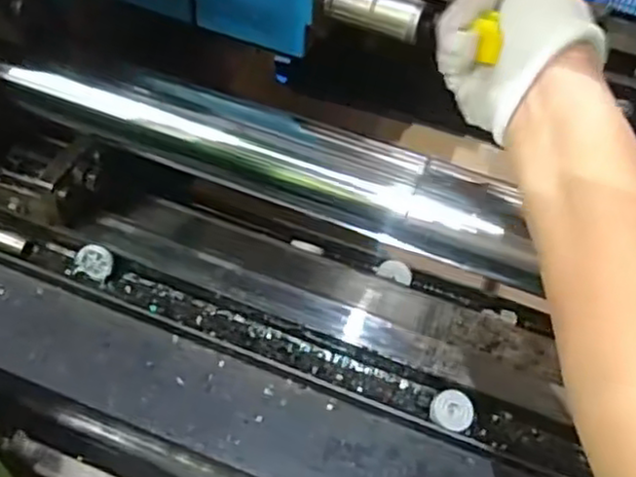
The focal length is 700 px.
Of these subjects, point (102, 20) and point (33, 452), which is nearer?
point (33, 452)

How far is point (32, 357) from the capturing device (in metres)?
0.526

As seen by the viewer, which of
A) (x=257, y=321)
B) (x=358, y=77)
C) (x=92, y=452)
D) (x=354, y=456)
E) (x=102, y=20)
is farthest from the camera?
(x=358, y=77)

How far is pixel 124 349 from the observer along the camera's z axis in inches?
21.18

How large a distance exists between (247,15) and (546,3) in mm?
227

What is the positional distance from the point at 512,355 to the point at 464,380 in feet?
0.151

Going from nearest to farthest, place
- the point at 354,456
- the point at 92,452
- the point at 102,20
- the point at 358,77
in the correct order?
1. the point at 92,452
2. the point at 354,456
3. the point at 102,20
4. the point at 358,77

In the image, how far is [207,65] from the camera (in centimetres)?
72.1

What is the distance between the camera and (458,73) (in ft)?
1.293

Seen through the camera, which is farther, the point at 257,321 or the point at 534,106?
the point at 257,321

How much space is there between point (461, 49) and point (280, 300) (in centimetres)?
25.6

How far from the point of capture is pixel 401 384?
0.530 metres

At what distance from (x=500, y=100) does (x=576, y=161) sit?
2.22 inches

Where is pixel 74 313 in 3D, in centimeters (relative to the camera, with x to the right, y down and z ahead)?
(-19.1, 5.9, 55.0)

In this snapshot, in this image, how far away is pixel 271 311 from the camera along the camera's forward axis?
0.553 metres

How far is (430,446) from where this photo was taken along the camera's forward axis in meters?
0.508

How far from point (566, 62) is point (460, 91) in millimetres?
73

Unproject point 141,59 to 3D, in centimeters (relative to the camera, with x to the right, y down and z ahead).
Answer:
(-16.7, -16.9, 66.2)

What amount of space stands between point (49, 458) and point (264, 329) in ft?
0.606

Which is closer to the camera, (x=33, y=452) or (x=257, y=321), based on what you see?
(x=33, y=452)

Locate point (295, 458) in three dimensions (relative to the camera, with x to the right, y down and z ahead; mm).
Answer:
(-16, 155, 493)

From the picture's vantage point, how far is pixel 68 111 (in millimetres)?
549

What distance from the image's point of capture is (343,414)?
518 mm
